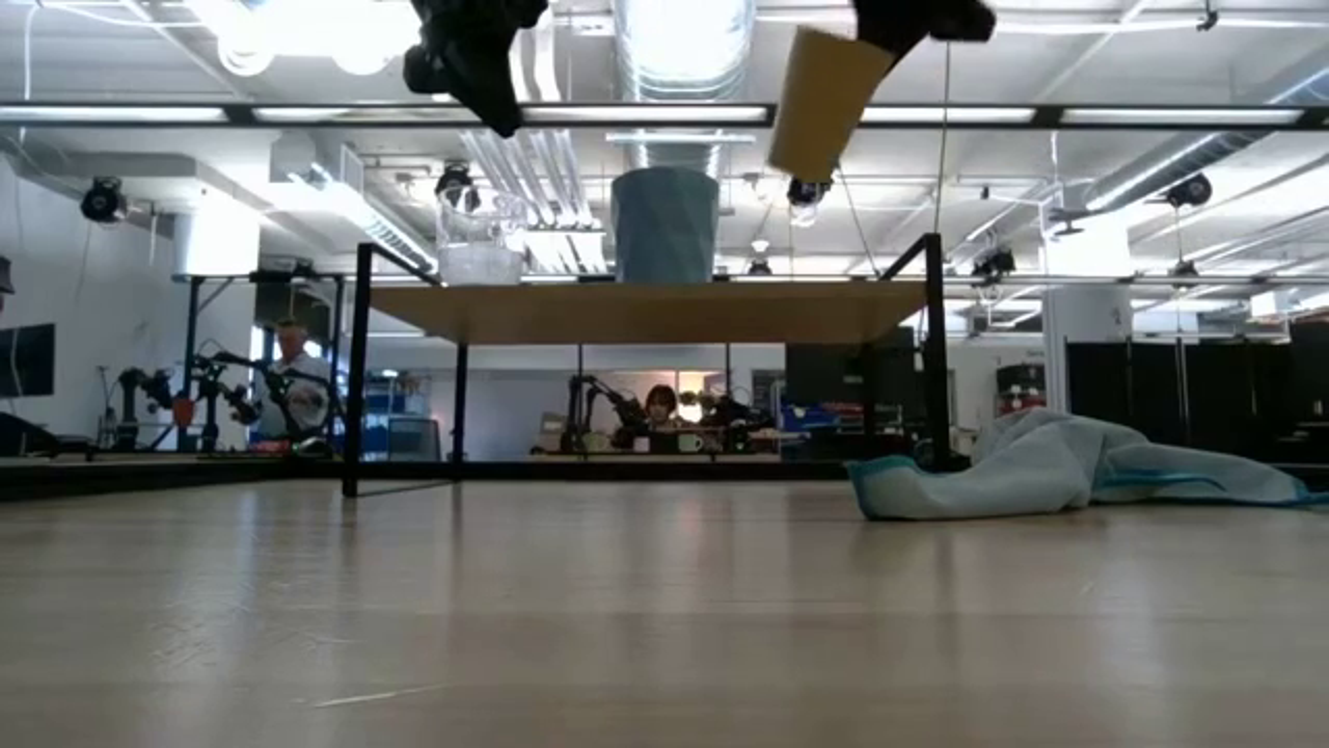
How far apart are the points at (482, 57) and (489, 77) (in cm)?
1.6
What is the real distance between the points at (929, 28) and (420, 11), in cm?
40.4
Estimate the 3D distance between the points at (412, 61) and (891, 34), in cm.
39.9
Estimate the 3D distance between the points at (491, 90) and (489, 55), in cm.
2.8
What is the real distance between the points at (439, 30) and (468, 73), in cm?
6.2
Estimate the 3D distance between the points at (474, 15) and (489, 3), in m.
0.01
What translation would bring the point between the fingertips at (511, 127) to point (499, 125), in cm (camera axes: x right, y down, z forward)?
-1.1, -0.2, 0.1
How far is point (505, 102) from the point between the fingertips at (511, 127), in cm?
2.2
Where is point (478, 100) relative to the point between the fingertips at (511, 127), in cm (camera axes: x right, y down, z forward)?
-2.7, -2.1, -0.4
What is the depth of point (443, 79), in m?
0.56
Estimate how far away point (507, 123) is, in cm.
55.6
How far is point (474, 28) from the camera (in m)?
0.51
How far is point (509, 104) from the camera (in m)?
0.55
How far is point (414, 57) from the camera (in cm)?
58.2
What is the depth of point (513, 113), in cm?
55.6
